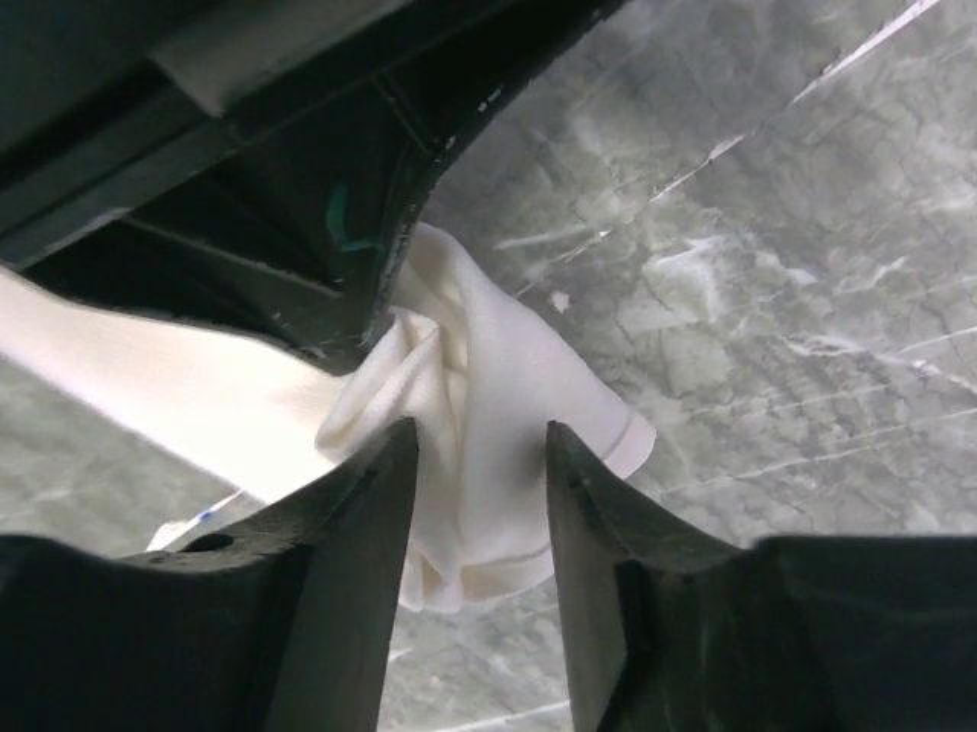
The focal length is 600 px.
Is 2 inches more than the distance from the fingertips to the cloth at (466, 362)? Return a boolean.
True

